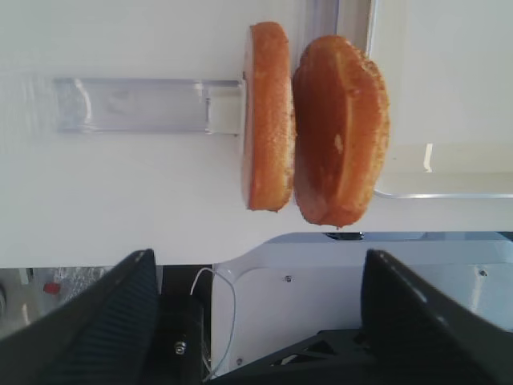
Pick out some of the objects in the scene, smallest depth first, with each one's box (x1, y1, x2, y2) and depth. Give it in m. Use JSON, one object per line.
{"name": "clear plastic tube", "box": [54, 78, 244, 134], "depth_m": 0.243}
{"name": "clear plastic tray", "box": [368, 0, 513, 198], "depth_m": 0.257}

